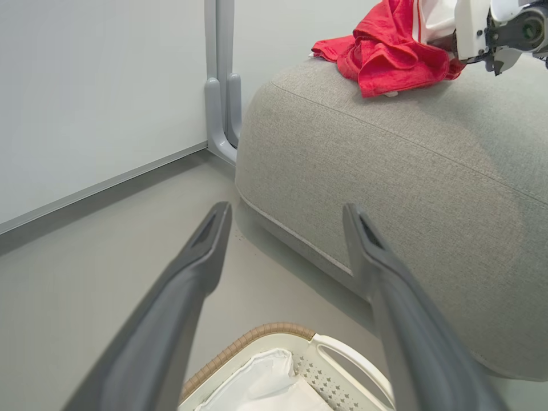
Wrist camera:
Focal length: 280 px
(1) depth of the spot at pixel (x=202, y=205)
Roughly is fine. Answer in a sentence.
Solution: From the viewpoint of this photo, the spot at pixel (x=202, y=205) is 68 centimeters away.
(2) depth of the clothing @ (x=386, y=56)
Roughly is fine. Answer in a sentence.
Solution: From the viewpoint of this photo, the clothing @ (x=386, y=56) is 35 centimeters away.
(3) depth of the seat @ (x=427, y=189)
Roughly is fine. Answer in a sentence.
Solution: From the viewpoint of this photo, the seat @ (x=427, y=189) is 32 centimeters away.
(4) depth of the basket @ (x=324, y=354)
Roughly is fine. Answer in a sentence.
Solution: From the viewpoint of this photo, the basket @ (x=324, y=354) is 33 centimeters away.
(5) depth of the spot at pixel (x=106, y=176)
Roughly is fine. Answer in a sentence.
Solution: From the viewpoint of this photo, the spot at pixel (x=106, y=176) is 60 centimeters away.
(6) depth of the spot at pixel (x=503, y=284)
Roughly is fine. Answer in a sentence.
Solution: From the viewpoint of this photo, the spot at pixel (x=503, y=284) is 30 centimeters away.
